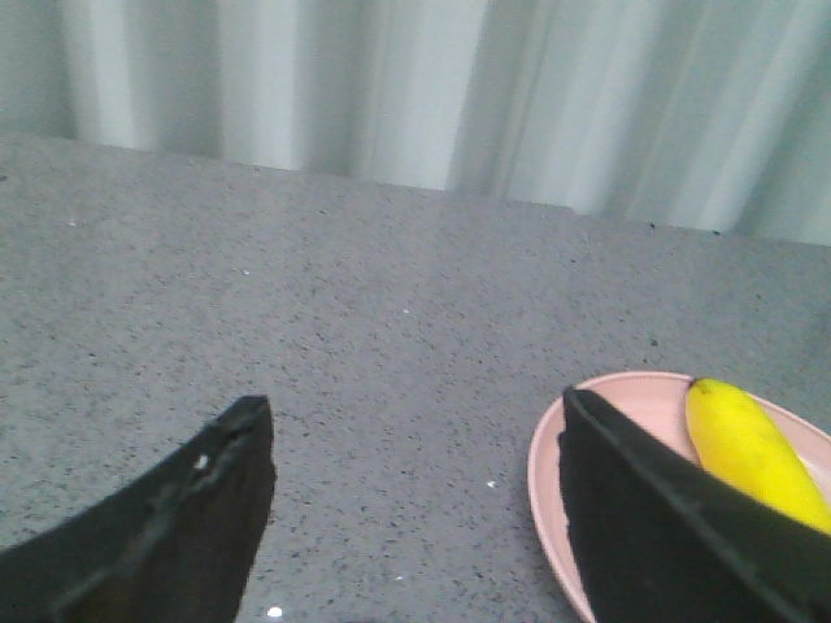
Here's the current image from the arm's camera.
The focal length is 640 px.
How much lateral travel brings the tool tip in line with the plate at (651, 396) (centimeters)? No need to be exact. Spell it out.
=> right by fourteen centimetres
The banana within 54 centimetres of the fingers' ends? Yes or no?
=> yes
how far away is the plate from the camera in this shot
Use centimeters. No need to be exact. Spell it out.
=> thirty-nine centimetres
